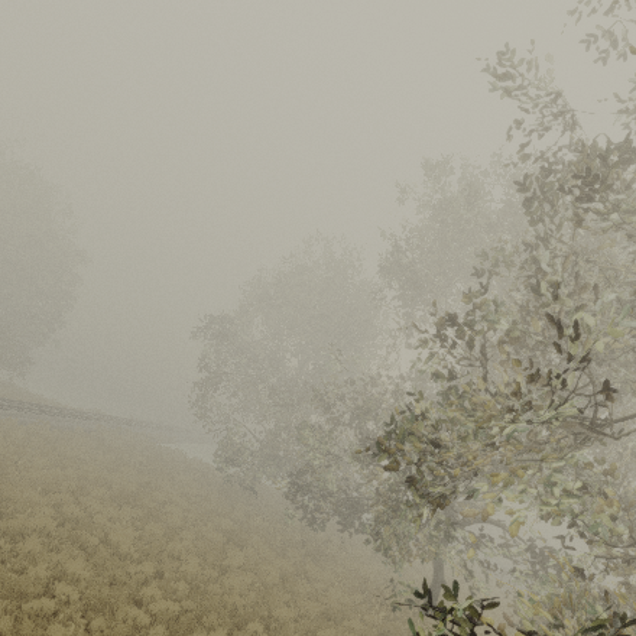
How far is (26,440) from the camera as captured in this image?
63.9 feet

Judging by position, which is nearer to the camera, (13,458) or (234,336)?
(13,458)

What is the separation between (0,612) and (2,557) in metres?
2.32

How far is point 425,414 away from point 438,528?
6.62 meters

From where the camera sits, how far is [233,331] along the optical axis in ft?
101

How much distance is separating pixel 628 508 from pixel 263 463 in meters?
22.6

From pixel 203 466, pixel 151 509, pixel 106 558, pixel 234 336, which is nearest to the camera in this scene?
pixel 106 558

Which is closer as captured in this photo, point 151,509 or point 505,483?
point 505,483

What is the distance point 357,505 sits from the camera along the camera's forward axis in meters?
18.6

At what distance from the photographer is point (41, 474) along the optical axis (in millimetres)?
14749

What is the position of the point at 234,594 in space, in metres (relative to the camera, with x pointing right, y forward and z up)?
(-1.96, 10.40, -6.57)

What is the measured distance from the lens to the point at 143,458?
25.4 metres

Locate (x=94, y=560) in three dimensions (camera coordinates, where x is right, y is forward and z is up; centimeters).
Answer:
(-502, 1002, -548)

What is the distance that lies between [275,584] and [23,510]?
7.23 meters

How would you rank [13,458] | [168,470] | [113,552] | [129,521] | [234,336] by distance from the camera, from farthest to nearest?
1. [234,336]
2. [168,470]
3. [13,458]
4. [129,521]
5. [113,552]

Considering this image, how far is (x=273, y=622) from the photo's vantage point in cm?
1105

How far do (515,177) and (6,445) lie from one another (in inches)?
849

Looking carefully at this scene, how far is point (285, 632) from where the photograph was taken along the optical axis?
9841 mm
